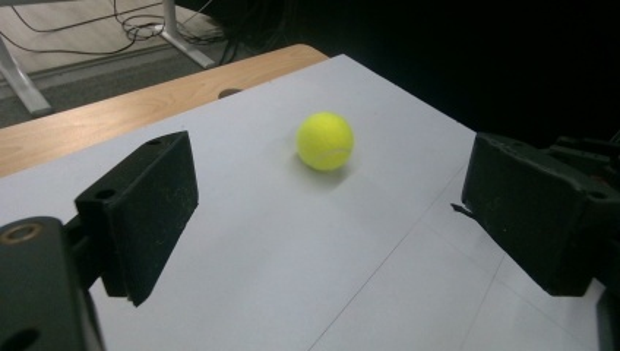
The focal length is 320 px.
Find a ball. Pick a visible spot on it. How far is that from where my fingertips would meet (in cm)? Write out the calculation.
Where the fingertips would meet: at (323, 161), depth ≈ 10.8 cm
Ball: at (326, 142), depth ≈ 33.9 cm
Ahead = object depth - fingertip depth = 33.9 - 10.8 = 23.1 cm
Right of the fingertips ≈ 1.3 cm
Down from the fingertips ≈ -3.1 cm
Total distance = sqrt(ahead^2 + right^2 + down^2) = sqrt(23.1^2 + 1.3^2 + (-3.1)^2) = 23.3 cm
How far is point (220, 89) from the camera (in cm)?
49.5
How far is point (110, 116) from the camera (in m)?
0.40
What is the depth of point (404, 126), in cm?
49.1
